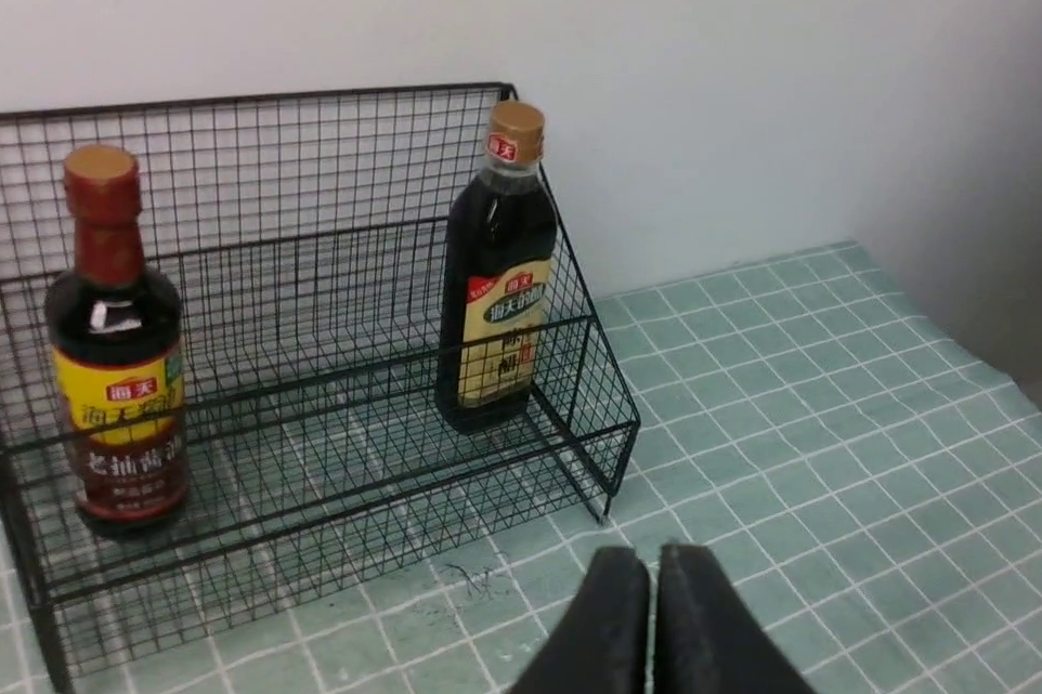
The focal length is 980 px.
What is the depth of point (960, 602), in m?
0.76
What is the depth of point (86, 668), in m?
0.56
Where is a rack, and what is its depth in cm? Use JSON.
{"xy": [304, 184], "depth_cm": 67.3}
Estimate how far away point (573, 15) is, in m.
0.69
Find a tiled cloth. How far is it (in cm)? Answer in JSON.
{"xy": [848, 458], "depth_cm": 83.9}
